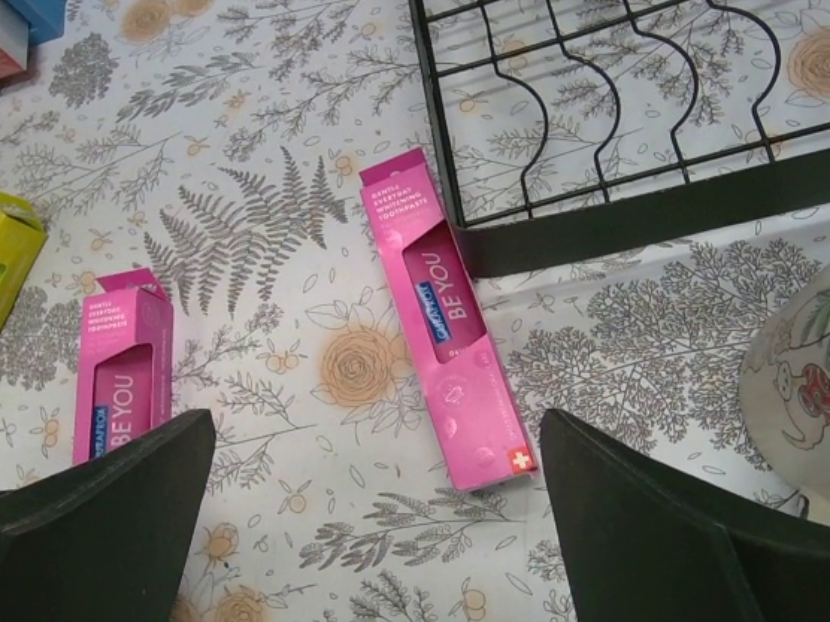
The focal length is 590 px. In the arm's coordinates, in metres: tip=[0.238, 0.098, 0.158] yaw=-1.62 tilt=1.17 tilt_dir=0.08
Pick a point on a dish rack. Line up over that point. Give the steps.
Dish rack: pixel (576, 55)
Where the gripper would land: (450, 462)
Offset right in the picture ≈ 0.070 m
Offset up in the picture ≈ 0.221 m
Picture right, in the arm's axes = (cos(yaw), sin(yaw)) = (cos(-1.62), sin(-1.62)) = (-0.049, -0.999)
Picture up, in the arm's axes = (-sin(yaw), cos(yaw)) = (0.999, -0.049)
Move = offset right × picture right + offset up × picture up = 0.070 × (-0.049, -0.999) + 0.221 × (0.999, -0.049) = (0.217, -0.081) m
Goal = tip + move = (0.238, 0.098) + (0.217, -0.081) = (0.455, 0.017) m
Distance to move = √(0.217² + (-0.081)²) = 0.232 m
Already lined up (within 0.02 m)? 0.232 ≥ 0.02, so no
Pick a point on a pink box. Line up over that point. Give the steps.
Pink box: pixel (473, 413)
Where the gripper would land: (450, 462)
Offset right in the picture ≈ 0.010 m
Offset up in the picture ≈ 0.021 m
Picture right, in the arm's axes = (cos(yaw), sin(yaw)) = (cos(-1.62), sin(-1.62)) = (-0.049, -0.999)
Picture up, in the arm's axes = (-sin(yaw), cos(yaw)) = (0.999, -0.049)
Move = offset right × picture right + offset up × picture up = 0.010 × (-0.049, -0.999) + 0.021 × (0.999, -0.049) = (0.020, -0.011) m
Goal = tip + move = (0.238, 0.098) + (0.020, -0.011) = (0.258, 0.087) m
Distance to move = √(0.020² + (-0.011)²) = 0.023 m
Already lined up (within 0.02 m)? 0.023 ≥ 0.02, so no
